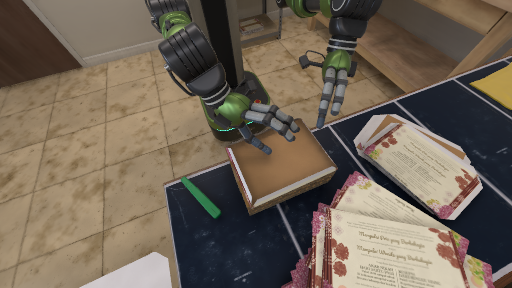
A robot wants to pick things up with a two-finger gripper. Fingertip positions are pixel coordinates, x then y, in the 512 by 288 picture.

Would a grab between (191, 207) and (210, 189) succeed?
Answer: Yes

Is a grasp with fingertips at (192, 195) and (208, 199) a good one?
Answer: No

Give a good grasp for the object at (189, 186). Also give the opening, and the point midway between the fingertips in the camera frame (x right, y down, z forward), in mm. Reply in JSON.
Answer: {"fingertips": [[194, 203], [206, 191]], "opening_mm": 45, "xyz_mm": [-149, 143, 527]}

